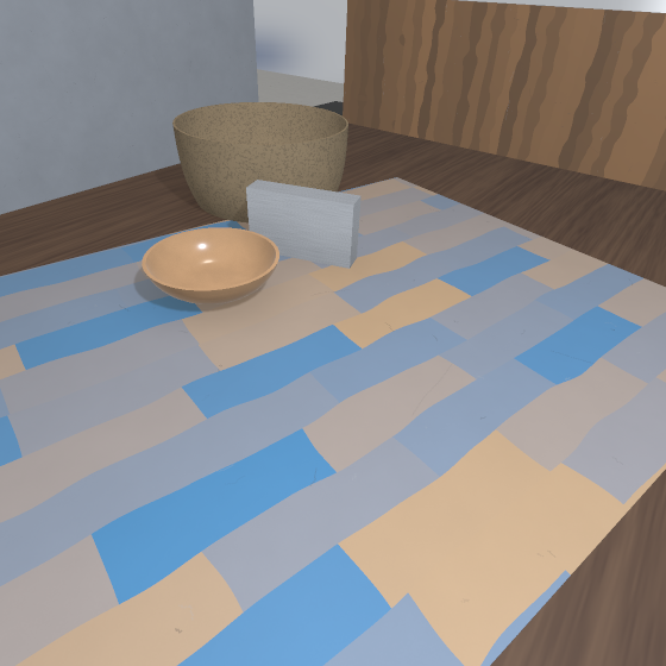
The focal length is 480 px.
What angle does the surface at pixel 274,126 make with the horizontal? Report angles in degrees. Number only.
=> 86
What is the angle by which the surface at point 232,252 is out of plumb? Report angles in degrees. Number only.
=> 45
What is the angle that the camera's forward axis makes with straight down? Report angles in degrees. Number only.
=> 53
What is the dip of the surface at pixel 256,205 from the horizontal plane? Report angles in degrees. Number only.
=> 90
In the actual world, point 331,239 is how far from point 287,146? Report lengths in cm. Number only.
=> 10.9
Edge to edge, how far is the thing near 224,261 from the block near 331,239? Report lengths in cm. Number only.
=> 2.0
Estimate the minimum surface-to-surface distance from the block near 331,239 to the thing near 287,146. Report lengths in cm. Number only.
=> 2.7
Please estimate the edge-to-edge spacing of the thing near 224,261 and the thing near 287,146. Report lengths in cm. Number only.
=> 6.9
